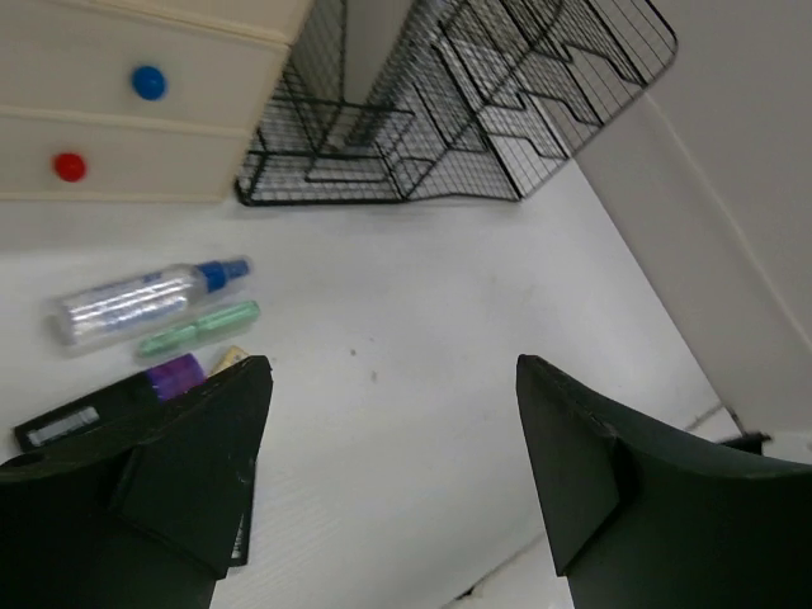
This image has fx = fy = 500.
Quick check: is the blue knob at (147, 79) more than 20 cm away from the fingertips on the gripper, as the crow flies?
(A) Yes
(B) No
A
moving the gripper 30 cm forward: do the fingertips end up past the red knob at (69, 165)?
(A) No
(B) Yes
B
Is the end effector's horizontal position to the right of the drawer at (131, 164)?
(A) Yes
(B) No
A
How should the red knob at (69, 165) be displaced, using the camera's left/right, up/down and forward/back directions, so that it sits where the drawer at (131, 164) is?
(A) right 2.5 cm, then up 0.9 cm, then forward 2.8 cm
(B) left 2.5 cm, then up 0.9 cm, then forward 2.8 cm
A
